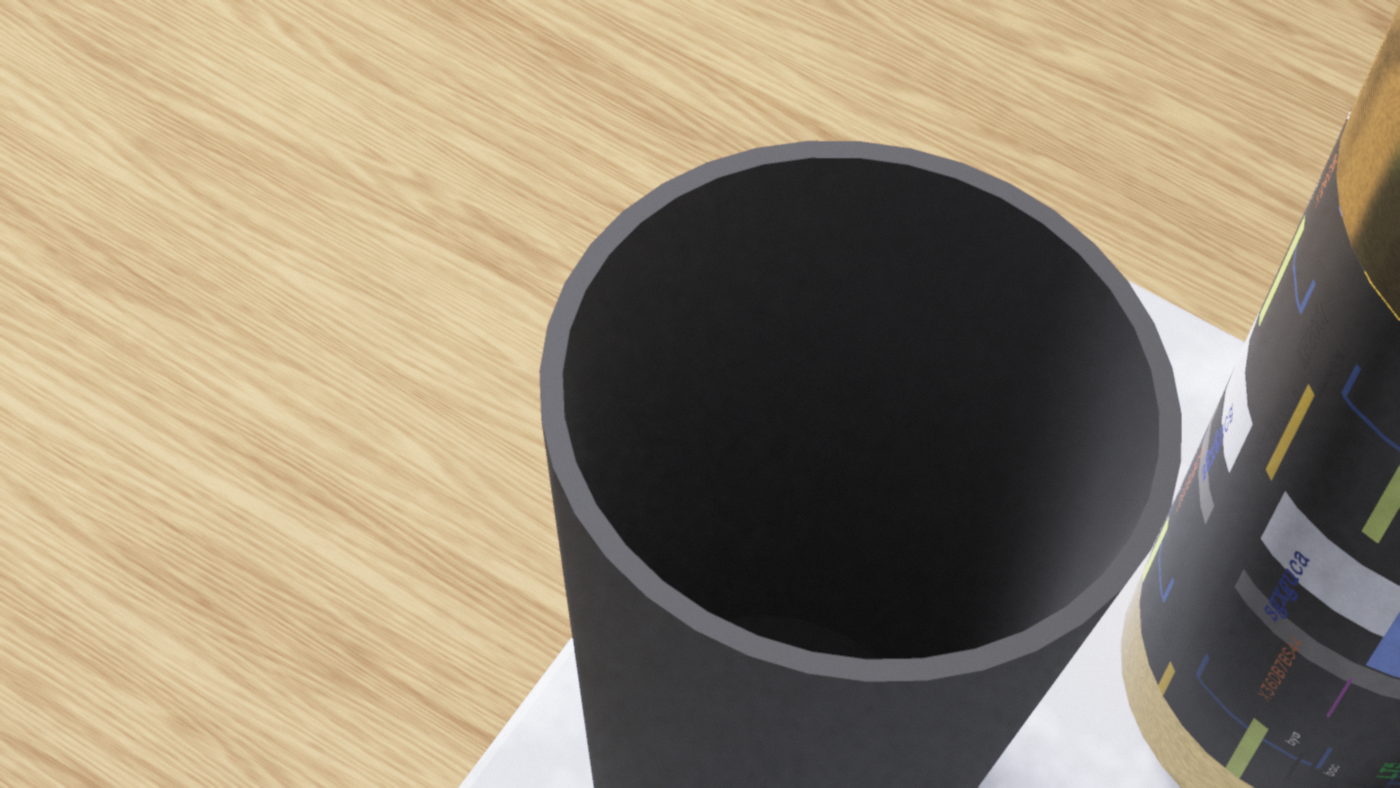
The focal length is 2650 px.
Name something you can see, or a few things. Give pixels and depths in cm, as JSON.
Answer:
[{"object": "cup", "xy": [843, 468], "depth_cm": 41.4}]

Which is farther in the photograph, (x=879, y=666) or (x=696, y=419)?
(x=696, y=419)

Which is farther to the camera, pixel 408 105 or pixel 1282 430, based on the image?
pixel 408 105

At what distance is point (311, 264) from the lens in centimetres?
140.5

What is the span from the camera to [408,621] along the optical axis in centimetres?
129.2

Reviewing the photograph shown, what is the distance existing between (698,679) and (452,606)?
97.5 cm

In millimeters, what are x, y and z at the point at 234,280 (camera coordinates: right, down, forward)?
(-245, -60, 1395)

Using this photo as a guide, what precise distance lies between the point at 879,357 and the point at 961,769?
0.066 meters

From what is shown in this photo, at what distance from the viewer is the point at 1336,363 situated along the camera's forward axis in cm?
35.0

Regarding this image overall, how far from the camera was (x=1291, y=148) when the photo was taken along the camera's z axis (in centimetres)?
150.8

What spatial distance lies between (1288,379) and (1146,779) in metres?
0.100

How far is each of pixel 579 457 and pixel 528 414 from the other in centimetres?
100.4

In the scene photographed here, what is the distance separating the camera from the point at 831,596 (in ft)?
1.441

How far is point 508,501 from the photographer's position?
4.378 feet

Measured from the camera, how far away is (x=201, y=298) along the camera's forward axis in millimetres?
1387

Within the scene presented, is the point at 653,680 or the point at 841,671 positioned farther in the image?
the point at 653,680

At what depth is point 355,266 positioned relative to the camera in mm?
1407

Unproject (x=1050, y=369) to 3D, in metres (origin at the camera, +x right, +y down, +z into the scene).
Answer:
(0.049, -0.003, 0.373)
